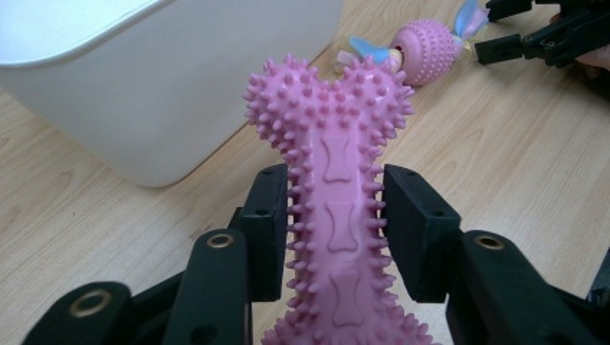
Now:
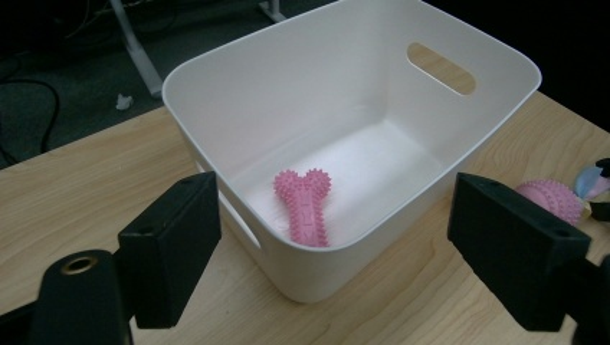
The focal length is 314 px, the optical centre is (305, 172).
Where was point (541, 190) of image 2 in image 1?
[417, 32]
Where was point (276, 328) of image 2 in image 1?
[133, 220]
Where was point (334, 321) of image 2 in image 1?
[198, 203]
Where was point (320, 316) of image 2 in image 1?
[182, 201]
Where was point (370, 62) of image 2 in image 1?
out of view
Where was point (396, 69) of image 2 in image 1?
out of view
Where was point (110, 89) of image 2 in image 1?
out of view
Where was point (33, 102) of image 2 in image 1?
out of view
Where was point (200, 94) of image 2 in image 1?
out of view
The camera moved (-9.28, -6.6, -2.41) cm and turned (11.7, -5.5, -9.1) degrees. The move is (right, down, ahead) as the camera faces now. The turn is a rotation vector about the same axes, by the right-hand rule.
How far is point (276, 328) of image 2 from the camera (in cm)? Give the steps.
Match in image 1: (133, 220)
Lens distortion: small
With the camera's turn undone = (133, 220) rotated by (-11.7, 5.5, 9.1) degrees = (154, 258)
Shift in x = 154 − 276 = -122 px
Pixels from centre = 154 − 305 = -151 px
Depth = (focal length × move right − pixels from centre × move ahead) / shift = (314 × (-9.28) − (-151) × (-2.41)) / (-122) = (-2913.92 − 363.91) / (-122) = -3277.83 / (-122) = 26.9 cm
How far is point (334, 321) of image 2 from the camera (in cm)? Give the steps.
Match in image 1: (198, 203)
Lens distortion: small
With the camera's turn undone = (198, 203) rotated by (-11.7, 5.5, 9.1) degrees = (219, 252)
Shift in x = 219 − 334 = -115 px
Pixels from centre = 219 − 305 = -86 px
Depth = (focal length × move right − pixels from centre × move ahead) / shift = (314 × (-9.28) − (-86) × (-2.41)) / (-115) = (-2913.92 − 207.26) / (-115) = -3121.18 / (-115) = 27.1 cm
